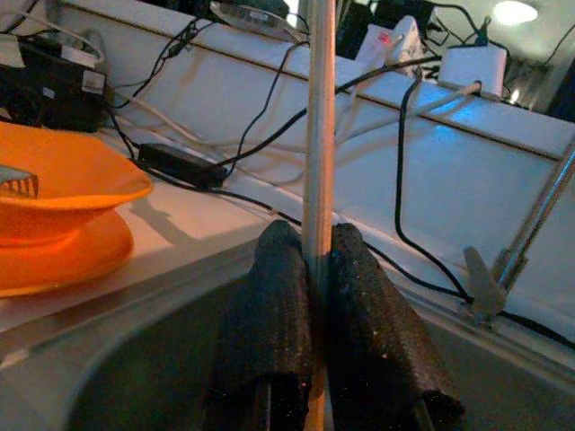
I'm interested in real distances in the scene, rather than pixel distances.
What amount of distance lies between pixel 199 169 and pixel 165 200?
10.4 centimetres

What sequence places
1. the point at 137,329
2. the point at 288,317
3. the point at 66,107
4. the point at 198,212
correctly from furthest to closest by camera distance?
1. the point at 66,107
2. the point at 198,212
3. the point at 137,329
4. the point at 288,317

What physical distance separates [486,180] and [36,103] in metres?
0.637

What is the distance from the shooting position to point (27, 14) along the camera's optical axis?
25.83 inches

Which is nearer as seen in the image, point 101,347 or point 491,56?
point 101,347

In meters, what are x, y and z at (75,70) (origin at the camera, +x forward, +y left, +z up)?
(0.580, 0.346, 0.230)

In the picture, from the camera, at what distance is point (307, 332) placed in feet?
0.203

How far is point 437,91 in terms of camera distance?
0.416 metres

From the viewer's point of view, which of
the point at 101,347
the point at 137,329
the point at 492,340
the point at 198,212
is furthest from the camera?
the point at 198,212

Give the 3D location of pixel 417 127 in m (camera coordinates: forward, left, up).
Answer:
(0.452, -0.164, 0.107)

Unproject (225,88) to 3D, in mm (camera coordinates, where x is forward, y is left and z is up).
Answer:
(553, 95, 190)

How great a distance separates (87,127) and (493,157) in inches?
24.76

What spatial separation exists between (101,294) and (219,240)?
0.535ft

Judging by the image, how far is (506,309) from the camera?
0.435 meters

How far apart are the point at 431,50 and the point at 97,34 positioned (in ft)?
1.958

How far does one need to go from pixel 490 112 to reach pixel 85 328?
0.437 metres

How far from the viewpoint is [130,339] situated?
22.1 centimetres

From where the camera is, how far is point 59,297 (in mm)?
223

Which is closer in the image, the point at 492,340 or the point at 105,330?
the point at 105,330

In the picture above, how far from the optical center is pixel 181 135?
59.3cm

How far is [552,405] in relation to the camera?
1.131 feet

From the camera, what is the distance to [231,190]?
0.560 m

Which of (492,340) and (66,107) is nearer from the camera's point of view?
(492,340)
